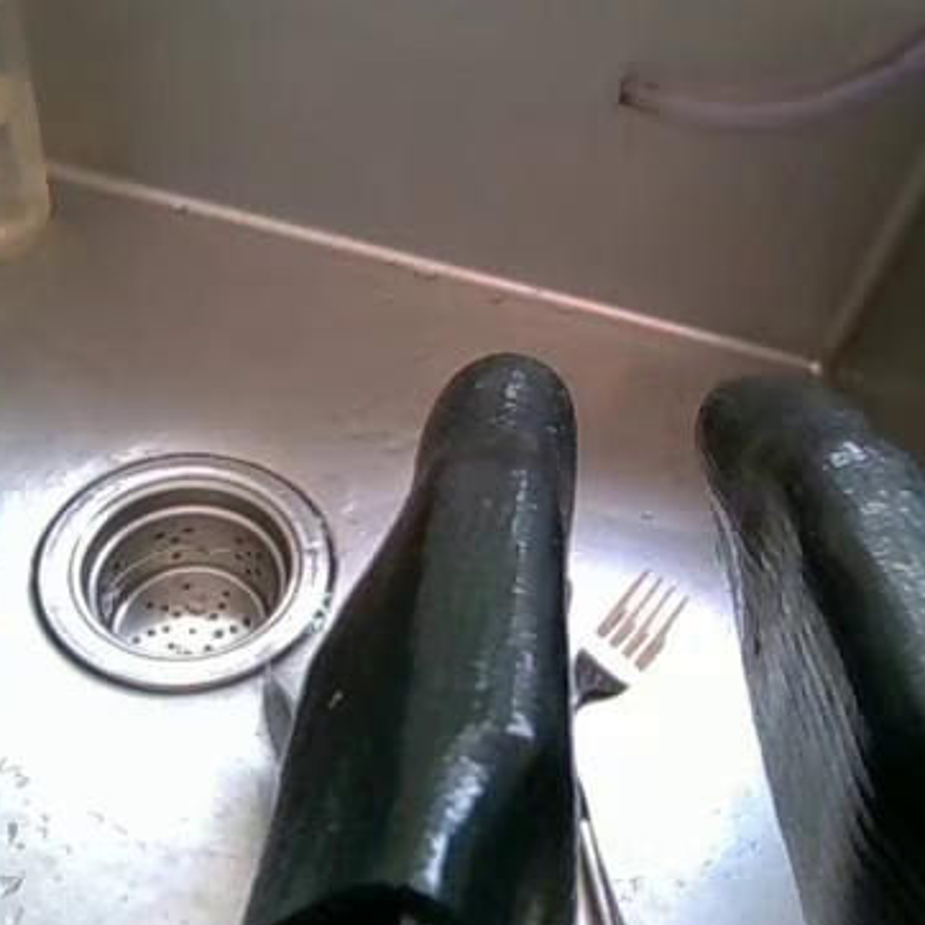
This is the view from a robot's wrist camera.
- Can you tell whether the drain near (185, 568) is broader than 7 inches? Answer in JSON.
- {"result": false}
